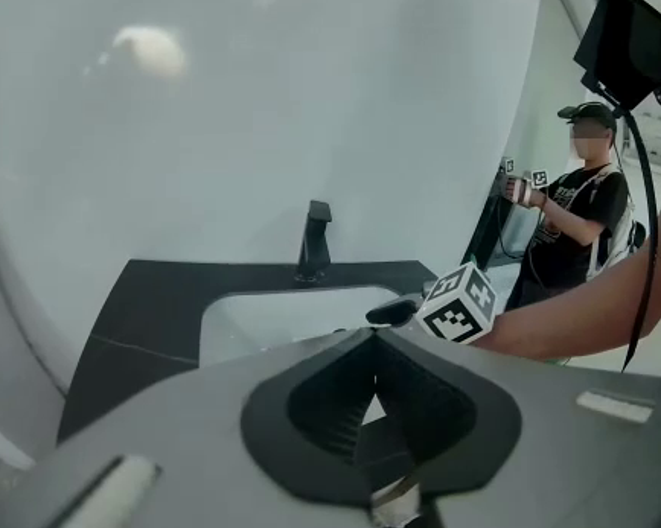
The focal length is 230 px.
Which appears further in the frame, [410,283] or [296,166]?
[410,283]

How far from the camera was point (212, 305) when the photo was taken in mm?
438

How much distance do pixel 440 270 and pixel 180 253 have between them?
857mm

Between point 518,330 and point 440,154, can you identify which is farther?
point 440,154

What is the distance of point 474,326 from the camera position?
0.23 m

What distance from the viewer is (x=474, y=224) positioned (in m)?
0.80

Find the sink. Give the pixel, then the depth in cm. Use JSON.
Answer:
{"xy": [267, 323], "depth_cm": 51.2}

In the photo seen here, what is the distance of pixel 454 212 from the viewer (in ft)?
2.35

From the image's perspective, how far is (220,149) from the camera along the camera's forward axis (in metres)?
0.40

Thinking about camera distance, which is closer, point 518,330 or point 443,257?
point 518,330

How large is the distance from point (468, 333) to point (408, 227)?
19.38 inches

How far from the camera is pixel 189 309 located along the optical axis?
1.320 ft

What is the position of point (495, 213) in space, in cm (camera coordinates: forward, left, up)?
(138.9, -121.0, 33.7)

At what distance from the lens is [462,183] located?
2.157ft

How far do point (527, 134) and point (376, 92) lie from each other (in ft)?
4.46

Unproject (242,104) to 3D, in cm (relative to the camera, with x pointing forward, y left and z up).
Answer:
(36.7, 17.9, 29.2)

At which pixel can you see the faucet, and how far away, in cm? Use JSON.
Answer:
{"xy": [316, 239], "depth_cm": 46.9}

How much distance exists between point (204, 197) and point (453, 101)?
0.68 m

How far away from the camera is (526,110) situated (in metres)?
0.87
